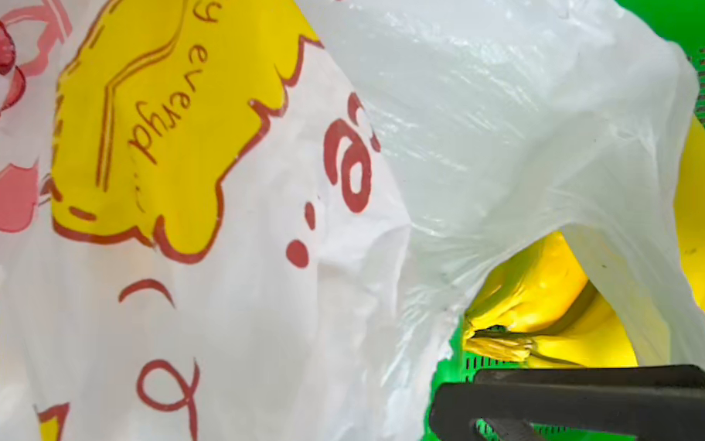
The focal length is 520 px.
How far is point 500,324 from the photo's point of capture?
330 millimetres

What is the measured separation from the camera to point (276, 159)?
114 millimetres

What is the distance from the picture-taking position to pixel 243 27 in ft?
0.412

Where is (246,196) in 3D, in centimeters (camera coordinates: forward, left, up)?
(11.1, 2.3, 0.5)

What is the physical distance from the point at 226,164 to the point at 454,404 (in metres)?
0.105

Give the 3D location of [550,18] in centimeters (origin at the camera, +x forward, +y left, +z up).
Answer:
(17.7, -6.1, 5.8)

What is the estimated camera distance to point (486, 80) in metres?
0.179

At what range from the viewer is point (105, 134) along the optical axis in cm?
12.9

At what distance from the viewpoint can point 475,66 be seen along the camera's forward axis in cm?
17.6

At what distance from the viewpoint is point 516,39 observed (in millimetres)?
176

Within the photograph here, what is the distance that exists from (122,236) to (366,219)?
56 millimetres

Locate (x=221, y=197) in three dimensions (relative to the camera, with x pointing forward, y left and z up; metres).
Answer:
(0.112, 0.029, 0.004)

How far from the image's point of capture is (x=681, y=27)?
0.389 m

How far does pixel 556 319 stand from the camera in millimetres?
331
